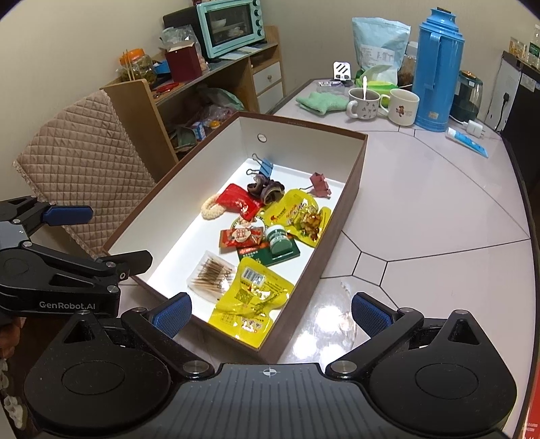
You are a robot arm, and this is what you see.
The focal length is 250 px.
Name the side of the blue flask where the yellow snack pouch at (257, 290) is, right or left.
left

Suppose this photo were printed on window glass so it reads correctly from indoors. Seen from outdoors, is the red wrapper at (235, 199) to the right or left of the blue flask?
right

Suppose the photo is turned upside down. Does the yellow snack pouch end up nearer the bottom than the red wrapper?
no

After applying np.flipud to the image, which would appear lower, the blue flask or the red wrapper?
the blue flask

